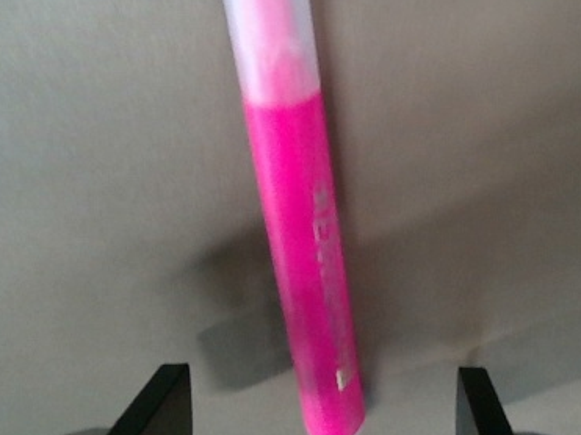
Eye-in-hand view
### By what amount is the surface at 149,277 deeper than the pen seen at 295,171 in cm? Return JSON.
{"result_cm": 3.5}

### At what distance from the camera does the surface at 481,431 appear in cm? Return JSON.
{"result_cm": 12.2}

### From the camera's point of view, is the surface at 472,413 or the surface at 16,431 farther away? Return JSON.
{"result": "surface at 16,431"}

### For this image, determine the depth of the surface at 58,399. Use cm. Return JSON.
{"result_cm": 18.9}

### Give the depth of the surface at 111,251 relative to the camera. Use cm. Return JSON.
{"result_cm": 15.7}

### What's the camera depth reading for the surface at 273,17 in cm? Return JSON.
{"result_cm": 11.3}

